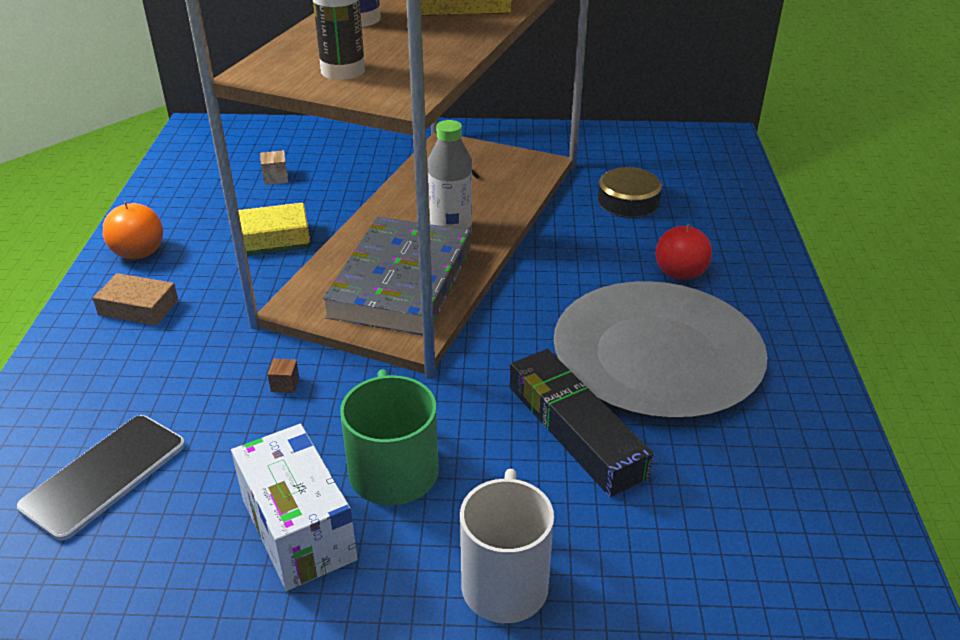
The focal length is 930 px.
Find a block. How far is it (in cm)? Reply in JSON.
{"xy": [274, 167], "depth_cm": 131.0}
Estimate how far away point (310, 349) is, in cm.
103.8
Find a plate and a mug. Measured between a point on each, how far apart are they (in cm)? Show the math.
Plate: pixel (661, 349), depth ≈ 103.2 cm
Mug: pixel (506, 572), depth ≈ 72.2 cm
Offset across the image ≈ 24.4 cm
Depth offset = 103.2 - 72.2 = 31.0 cm
Distance = √(offset across the image² + depth offset²) = √(24.4² + 31.0²) = 39.5 cm
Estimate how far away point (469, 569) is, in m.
0.743
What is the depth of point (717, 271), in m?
1.156
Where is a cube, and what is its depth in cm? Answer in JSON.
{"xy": [283, 375], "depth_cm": 96.7}
